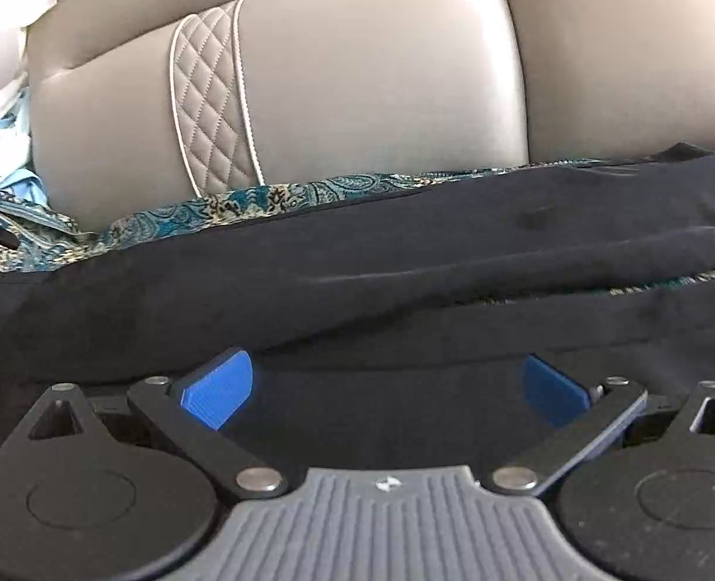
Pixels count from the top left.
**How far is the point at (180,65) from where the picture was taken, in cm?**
41cm, roughly.

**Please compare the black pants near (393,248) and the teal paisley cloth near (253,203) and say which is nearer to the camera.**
That would be the black pants.

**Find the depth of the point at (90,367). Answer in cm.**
24cm, roughly.

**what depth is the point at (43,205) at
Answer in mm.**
I'd estimate 486mm.

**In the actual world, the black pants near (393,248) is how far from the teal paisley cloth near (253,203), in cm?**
About 24cm, straight-line.

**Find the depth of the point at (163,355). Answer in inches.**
Depth: 9in.

